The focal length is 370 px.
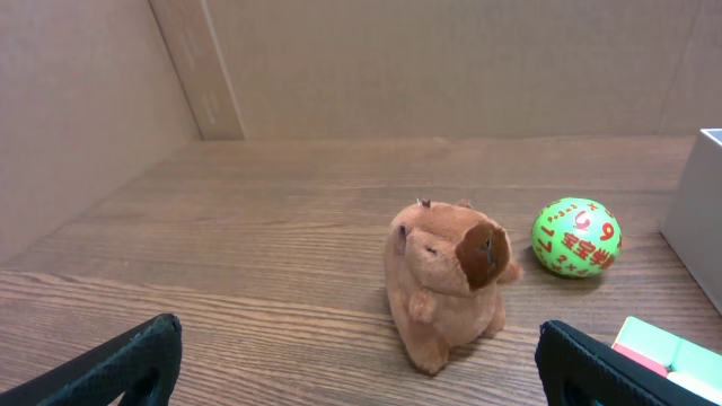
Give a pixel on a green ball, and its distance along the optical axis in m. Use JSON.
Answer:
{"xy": [575, 238], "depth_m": 0.278}

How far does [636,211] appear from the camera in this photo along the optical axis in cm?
37.7

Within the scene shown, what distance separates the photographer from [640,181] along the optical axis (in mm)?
423

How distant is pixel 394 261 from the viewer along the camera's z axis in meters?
0.252

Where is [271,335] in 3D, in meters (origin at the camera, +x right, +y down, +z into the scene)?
(-0.075, 0.108, 0.299)

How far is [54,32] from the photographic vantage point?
479 millimetres

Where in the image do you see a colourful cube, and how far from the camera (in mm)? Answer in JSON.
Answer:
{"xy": [676, 352], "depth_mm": 195}

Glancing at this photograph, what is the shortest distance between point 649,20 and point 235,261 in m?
0.573

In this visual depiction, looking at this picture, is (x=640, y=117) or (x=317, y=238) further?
(x=640, y=117)

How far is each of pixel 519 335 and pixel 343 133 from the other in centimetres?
45.2

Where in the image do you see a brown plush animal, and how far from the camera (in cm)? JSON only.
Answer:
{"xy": [450, 280], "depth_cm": 21.4}

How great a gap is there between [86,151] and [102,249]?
0.597ft

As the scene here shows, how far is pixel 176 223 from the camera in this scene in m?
0.465

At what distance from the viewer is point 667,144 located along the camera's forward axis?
0.486 metres

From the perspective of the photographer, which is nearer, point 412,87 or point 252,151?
point 412,87

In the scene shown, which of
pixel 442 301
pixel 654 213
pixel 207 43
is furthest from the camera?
pixel 207 43

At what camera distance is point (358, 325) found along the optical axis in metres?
0.298

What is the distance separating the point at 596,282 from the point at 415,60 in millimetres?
384

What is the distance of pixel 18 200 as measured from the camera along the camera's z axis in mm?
450

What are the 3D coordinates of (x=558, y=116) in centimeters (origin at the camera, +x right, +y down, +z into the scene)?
(29.0, -12.9, 53.6)
